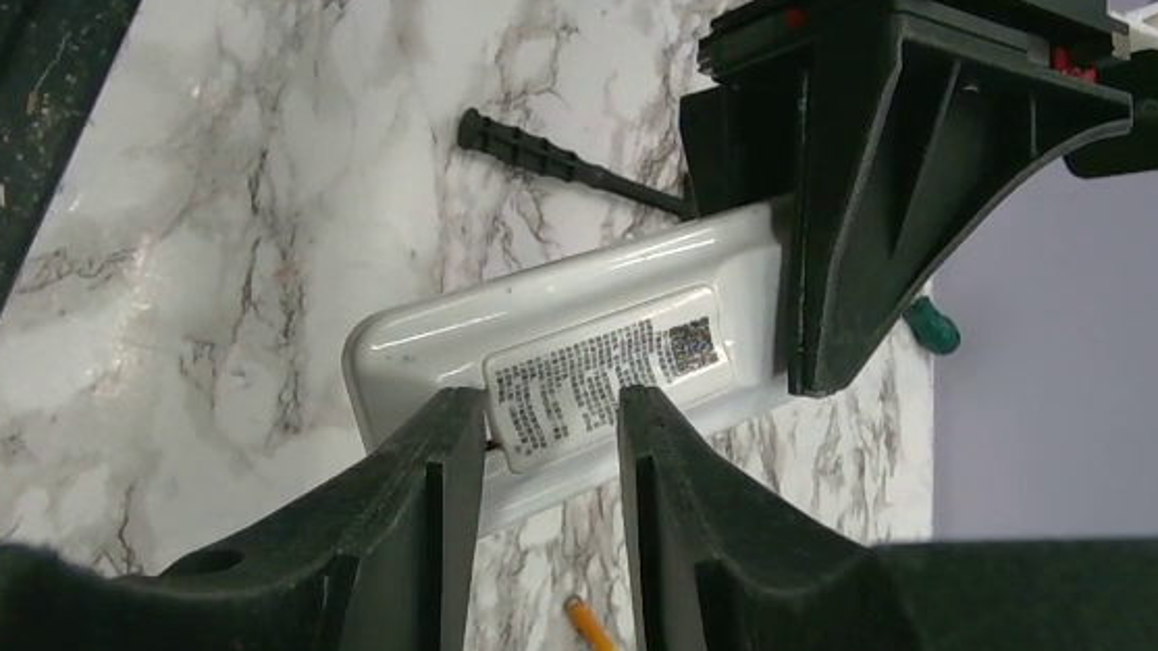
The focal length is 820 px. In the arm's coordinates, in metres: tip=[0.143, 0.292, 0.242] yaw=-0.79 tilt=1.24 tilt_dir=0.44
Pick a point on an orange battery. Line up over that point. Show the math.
Orange battery: pixel (581, 614)
Spot straight below the gripper: (520, 409)
Gap right in the picture ≈ 0.214 m
Gap up in the picture ≈ -0.081 m
Picture right, in the arm's axes = (cos(yaw), sin(yaw)) = (cos(-0.79), sin(-0.79)) = (0.704, -0.710)
Picture up, in the arm's axes = (-sin(yaw), cos(yaw)) = (0.710, 0.704)
Move = gap right · picture right + gap up · picture up = 0.214 · (0.704, -0.710) + (-0.081) · (0.710, 0.704) = (0.093, -0.209) m
New position = tip + move = (0.143, 0.292) + (0.093, -0.209) = (0.236, 0.083) m
Length of the move = √(0.093² + (-0.209)²) = 0.229 m
Already lined up (within 0.02 m)? 0.229 ≥ 0.02, so no
